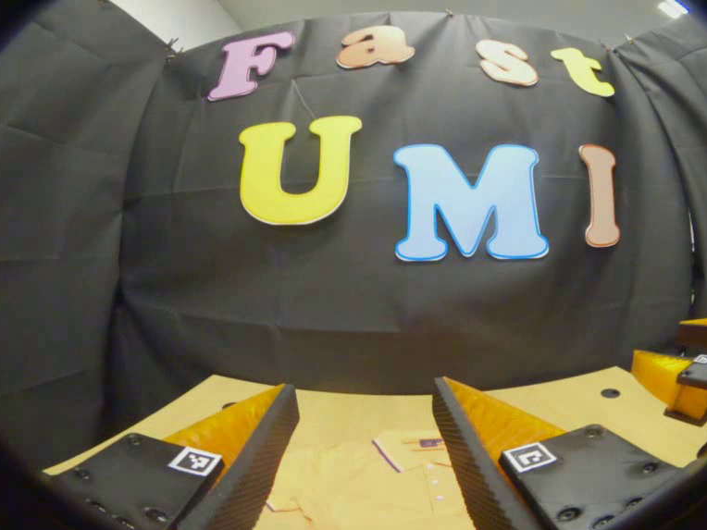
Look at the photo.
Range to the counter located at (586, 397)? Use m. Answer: 0.471 m
